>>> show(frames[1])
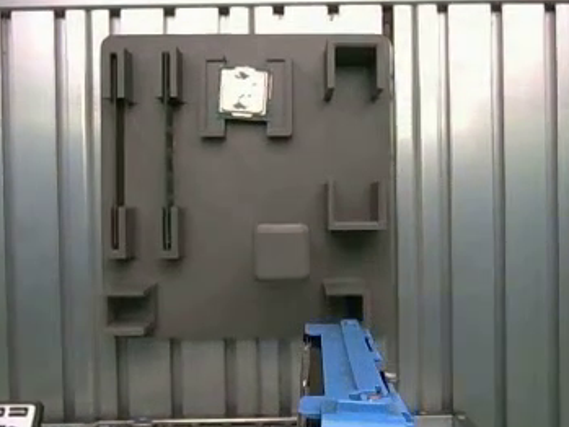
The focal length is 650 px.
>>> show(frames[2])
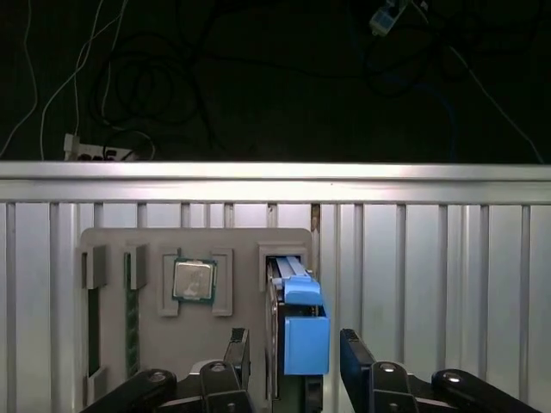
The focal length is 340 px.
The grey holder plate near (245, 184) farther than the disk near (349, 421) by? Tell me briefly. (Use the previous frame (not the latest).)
by 32.8 cm
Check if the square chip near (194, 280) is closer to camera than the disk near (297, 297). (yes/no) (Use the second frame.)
No.
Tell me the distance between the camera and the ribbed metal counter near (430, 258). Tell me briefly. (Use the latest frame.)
Approximately 31.5 cm.
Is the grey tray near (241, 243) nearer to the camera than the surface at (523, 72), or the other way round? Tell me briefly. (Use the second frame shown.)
The grey tray near (241, 243), by the look of it.
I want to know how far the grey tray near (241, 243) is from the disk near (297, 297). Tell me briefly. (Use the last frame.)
approx 14.6 cm
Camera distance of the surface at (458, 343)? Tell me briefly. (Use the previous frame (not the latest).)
Around 46.7 cm.
